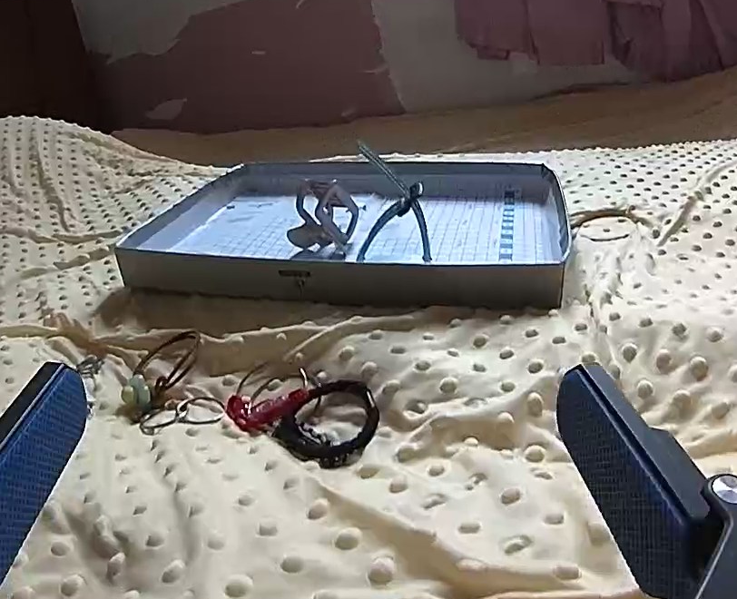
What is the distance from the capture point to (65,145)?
2.328 ft

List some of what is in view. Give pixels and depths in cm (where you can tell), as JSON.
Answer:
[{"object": "dotted yellow blanket", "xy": [404, 550], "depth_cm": 17.8}, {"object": "black braided bracelet", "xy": [329, 420]}]

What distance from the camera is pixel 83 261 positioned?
19.86 inches

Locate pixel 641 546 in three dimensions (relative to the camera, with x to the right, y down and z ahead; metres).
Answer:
(0.044, 0.041, 0.076)

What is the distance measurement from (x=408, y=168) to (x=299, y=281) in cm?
25.0

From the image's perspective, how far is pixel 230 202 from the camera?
0.590 metres

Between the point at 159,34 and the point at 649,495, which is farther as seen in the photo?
the point at 159,34

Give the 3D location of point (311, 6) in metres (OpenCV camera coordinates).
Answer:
(-0.132, -0.718, 1.239)

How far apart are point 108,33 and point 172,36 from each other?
0.706 feet

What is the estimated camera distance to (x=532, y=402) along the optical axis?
0.257m

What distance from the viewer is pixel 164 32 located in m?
1.315

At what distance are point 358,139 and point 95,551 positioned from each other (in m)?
1.095

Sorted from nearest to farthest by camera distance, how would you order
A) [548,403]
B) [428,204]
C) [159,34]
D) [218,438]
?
[548,403] < [218,438] < [428,204] < [159,34]

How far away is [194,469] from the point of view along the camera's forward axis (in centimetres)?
23.5

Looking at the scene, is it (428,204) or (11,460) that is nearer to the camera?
(11,460)

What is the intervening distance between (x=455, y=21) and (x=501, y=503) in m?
1.253

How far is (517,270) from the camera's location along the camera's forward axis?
33.8 centimetres

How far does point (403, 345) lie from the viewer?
31.5 cm
